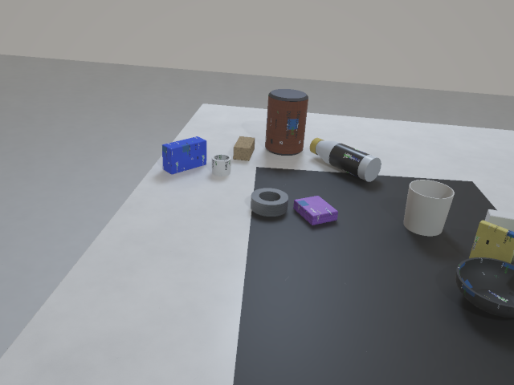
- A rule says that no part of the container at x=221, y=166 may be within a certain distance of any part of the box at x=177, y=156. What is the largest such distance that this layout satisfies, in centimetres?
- 2.4 centimeters
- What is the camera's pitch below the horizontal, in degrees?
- 26°
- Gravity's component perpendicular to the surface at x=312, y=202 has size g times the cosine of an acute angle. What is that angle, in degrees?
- 0°
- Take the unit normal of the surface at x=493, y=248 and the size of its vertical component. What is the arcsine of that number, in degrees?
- 0°
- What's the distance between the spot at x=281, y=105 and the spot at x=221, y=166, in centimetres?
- 16.5 centimeters
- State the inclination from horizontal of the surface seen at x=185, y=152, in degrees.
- 90°
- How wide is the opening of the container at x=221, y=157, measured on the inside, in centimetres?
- 2.6 centimeters
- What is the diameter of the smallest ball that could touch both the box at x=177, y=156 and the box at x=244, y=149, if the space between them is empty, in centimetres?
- 5.4 centimeters
